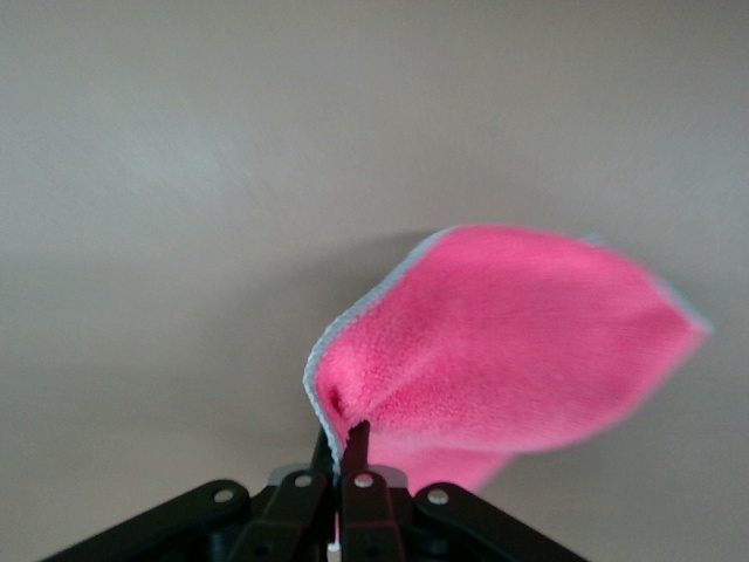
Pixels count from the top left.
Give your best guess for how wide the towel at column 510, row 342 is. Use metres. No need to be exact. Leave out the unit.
0.13
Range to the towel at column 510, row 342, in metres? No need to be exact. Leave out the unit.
0.24
